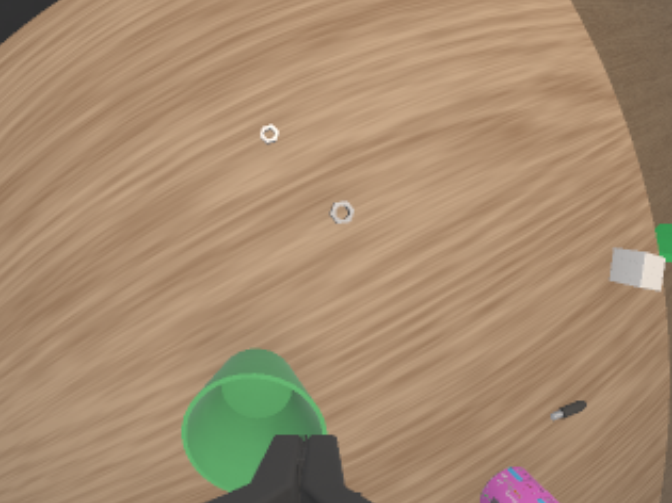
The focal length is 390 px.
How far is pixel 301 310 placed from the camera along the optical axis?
0.299m

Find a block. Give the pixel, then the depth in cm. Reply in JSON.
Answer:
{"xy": [636, 269], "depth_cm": 31.4}

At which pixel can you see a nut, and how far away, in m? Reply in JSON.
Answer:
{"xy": [346, 218], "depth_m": 0.291}

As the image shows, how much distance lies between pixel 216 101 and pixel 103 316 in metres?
0.192

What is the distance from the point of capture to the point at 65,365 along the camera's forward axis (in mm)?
266

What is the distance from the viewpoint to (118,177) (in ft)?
0.875

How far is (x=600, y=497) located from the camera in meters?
0.393

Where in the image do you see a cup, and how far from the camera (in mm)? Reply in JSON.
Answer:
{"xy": [246, 416], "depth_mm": 292}

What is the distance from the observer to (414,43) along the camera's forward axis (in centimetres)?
29.8

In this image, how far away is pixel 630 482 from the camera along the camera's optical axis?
1.329 ft

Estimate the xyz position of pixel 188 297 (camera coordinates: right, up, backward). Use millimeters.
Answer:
(-114, -33, -283)

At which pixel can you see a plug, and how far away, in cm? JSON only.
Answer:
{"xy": [568, 410], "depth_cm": 34.3}

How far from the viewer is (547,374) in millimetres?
346

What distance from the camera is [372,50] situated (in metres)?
0.293

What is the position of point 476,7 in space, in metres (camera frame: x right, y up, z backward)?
(0.132, 0.238, -0.305)

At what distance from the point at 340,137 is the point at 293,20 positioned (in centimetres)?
11.0

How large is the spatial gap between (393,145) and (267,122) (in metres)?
0.100

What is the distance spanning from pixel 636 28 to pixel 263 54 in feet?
6.136
